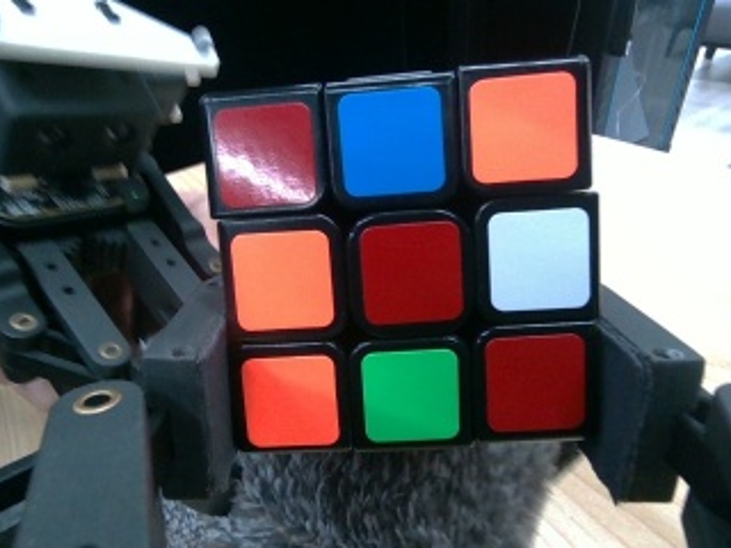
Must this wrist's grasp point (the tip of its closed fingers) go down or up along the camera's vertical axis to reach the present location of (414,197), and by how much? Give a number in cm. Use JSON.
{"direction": "up", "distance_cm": 1.8}

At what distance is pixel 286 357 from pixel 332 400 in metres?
0.010

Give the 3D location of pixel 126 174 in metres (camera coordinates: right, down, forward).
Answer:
(-0.081, -0.034, 0.167)

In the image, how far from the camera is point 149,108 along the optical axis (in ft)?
0.479

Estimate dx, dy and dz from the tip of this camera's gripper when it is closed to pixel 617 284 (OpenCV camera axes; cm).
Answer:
(15.0, 0.0, 19.8)

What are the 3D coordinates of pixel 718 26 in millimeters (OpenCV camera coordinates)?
(1899, -1335, 2681)

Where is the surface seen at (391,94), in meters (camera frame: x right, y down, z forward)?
(0.004, -0.026, 0.071)

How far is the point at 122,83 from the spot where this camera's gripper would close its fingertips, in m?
0.104

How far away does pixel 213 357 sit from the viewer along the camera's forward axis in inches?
2.90

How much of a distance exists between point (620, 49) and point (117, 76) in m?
1.448

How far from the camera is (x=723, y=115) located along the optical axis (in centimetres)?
241.9

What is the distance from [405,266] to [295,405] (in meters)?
0.029

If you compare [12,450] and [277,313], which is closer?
[277,313]

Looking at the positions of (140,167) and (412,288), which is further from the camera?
(140,167)

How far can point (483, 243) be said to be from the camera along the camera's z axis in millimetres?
76

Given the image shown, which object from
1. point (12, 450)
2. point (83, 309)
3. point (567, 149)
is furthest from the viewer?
point (12, 450)

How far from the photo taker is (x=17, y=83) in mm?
125

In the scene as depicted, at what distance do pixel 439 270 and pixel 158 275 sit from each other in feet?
0.352

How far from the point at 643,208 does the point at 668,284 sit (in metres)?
0.101

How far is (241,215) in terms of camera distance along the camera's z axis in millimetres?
76

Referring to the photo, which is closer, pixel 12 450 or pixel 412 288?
pixel 412 288

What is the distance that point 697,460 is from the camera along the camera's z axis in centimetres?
6.6

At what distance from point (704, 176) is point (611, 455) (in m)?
0.444

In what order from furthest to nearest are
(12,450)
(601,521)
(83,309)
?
1. (12,450)
2. (601,521)
3. (83,309)

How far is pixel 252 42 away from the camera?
3.674 ft

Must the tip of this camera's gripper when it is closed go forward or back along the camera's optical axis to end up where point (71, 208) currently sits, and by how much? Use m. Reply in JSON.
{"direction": "forward", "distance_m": 0.035}

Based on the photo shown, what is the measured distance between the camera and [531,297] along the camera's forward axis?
78 millimetres
